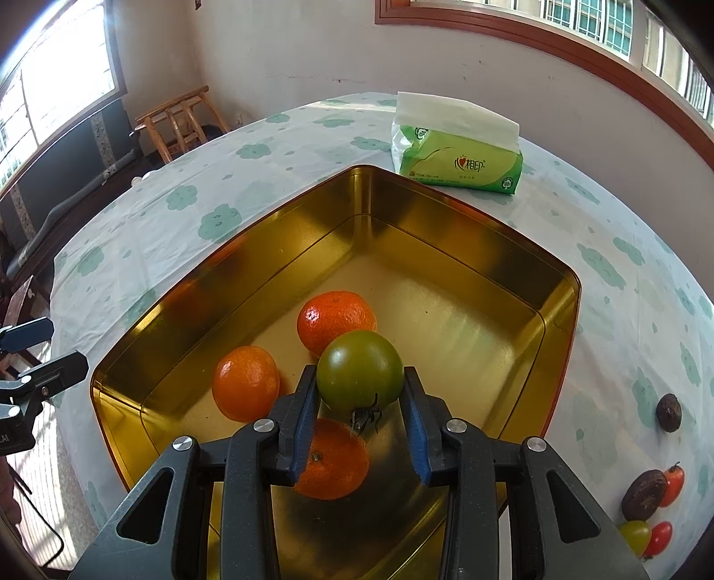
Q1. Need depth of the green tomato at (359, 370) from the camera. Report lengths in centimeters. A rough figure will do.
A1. Its depth is about 10 cm.

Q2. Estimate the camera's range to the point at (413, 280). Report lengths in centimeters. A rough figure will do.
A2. I'd estimate 19 cm.

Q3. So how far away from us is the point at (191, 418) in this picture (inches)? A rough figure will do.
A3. I'd say 5 in.

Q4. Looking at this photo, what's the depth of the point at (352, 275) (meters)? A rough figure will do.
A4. Somewhere near 0.19 m.

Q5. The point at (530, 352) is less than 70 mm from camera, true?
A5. no

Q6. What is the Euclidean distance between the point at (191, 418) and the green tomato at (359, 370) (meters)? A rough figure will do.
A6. About 0.11 m, straight-line.

